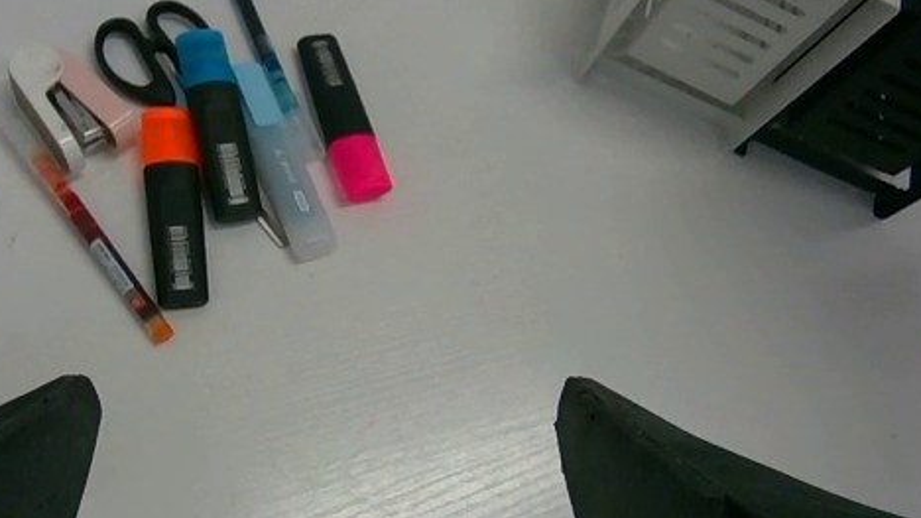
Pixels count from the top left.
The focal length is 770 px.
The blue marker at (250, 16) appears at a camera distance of 0.432 meters.
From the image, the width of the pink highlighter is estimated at 0.027 meters.
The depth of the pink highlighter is 0.403 meters.
